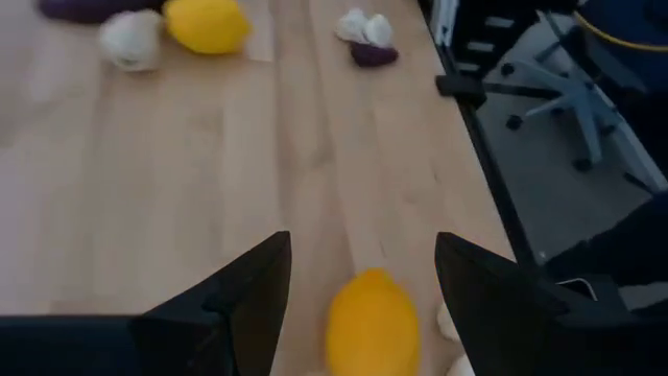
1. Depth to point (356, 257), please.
255 mm.
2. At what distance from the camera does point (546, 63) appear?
2054 mm.
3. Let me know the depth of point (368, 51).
350 mm.
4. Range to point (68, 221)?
216 mm.
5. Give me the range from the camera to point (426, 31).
413 mm.
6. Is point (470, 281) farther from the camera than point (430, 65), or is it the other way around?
Point (430, 65).
